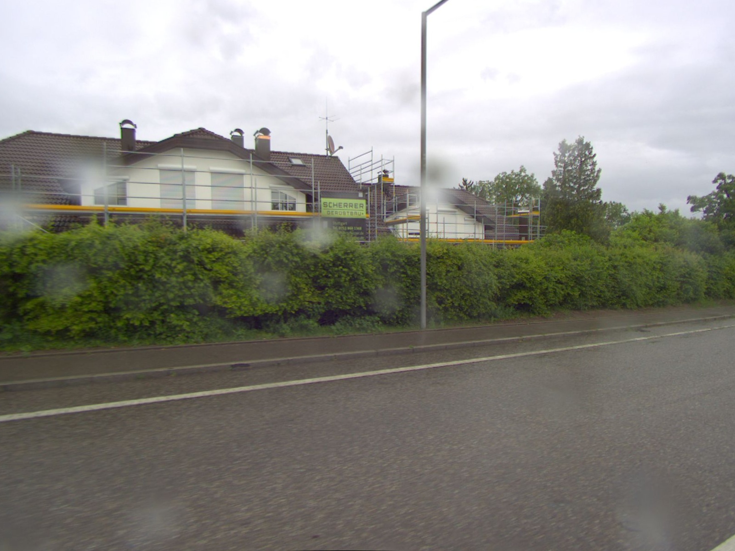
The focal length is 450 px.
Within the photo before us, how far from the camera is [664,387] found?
684 centimetres

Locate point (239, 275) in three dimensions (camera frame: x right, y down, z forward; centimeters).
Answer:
(-286, 0, 991)

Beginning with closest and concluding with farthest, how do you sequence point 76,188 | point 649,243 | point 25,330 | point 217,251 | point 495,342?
point 25,330
point 217,251
point 495,342
point 76,188
point 649,243

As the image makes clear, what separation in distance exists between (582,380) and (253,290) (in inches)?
261

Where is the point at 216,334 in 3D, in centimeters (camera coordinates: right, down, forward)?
(-312, 116, 921)

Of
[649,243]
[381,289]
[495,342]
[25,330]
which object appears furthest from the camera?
[649,243]

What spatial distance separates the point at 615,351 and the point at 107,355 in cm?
1062

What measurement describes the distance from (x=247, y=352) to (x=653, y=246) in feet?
79.6

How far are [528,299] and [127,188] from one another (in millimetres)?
15531

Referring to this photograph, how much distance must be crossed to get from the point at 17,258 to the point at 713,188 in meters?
65.1

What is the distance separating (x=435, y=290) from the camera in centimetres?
1316

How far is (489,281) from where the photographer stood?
14.2 metres

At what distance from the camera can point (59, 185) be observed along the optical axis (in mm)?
17790

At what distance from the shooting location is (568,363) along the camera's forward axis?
8635 millimetres

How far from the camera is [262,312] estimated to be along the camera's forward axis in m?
10.4

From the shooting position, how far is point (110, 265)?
27.7ft

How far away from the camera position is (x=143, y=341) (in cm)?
842

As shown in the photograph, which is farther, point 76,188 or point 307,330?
point 76,188

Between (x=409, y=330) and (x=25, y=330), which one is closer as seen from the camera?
(x=25, y=330)

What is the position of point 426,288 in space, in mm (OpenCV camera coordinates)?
(1719, 375, 13387)

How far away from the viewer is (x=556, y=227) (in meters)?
21.5

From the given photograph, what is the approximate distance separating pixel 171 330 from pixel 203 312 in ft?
6.90
